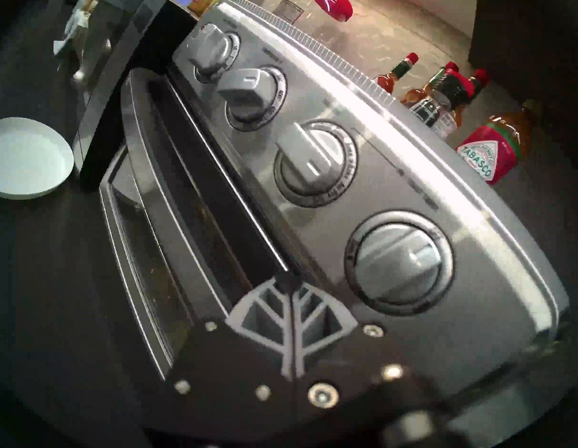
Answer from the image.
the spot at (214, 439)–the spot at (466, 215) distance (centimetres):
12.0
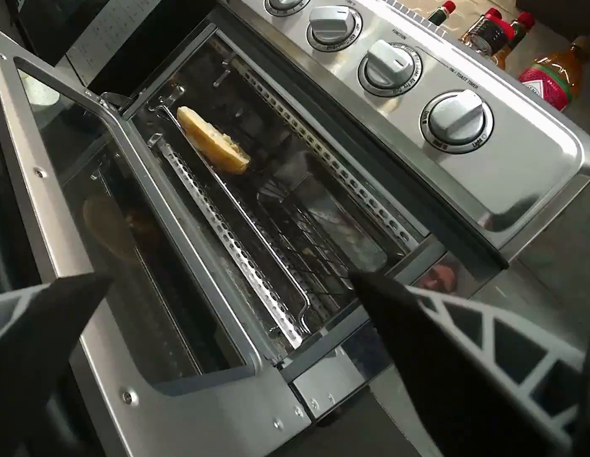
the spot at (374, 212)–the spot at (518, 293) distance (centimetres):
39.0
